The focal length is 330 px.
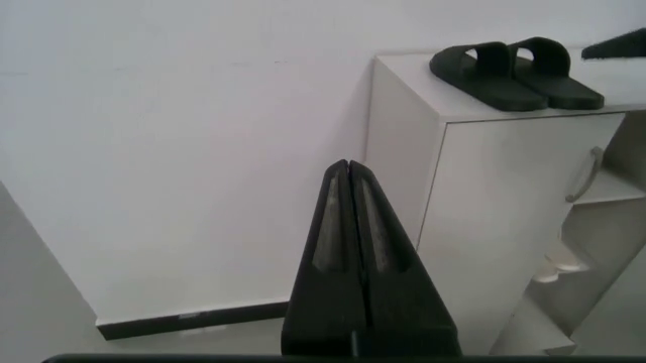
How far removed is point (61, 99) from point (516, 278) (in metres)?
0.603

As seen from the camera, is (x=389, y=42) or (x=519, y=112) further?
(x=389, y=42)

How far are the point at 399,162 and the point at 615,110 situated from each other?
0.647 feet

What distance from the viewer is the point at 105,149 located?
0.435m

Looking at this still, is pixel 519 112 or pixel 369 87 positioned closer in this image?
pixel 519 112

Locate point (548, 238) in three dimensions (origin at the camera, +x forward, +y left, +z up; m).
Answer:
(0.378, -0.263, -0.060)

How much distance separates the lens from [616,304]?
0.486 m

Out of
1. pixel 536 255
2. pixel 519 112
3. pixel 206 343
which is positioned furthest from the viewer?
pixel 206 343

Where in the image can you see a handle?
(593, 175)

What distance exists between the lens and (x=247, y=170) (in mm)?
483

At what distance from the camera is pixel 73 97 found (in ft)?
1.288

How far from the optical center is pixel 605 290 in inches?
19.51

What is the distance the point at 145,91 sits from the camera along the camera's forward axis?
0.401 m

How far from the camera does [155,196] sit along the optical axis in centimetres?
48.6

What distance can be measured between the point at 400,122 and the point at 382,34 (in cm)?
12.5

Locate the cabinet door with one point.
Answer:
(494,222)

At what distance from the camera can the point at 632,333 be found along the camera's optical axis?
47.9 cm

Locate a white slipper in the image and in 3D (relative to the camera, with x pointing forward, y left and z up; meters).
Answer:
[559, 266], at (0.490, -0.358, -0.120)

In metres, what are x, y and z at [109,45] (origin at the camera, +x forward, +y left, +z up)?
(0.367, 0.239, 0.159)

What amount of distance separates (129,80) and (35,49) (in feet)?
0.309
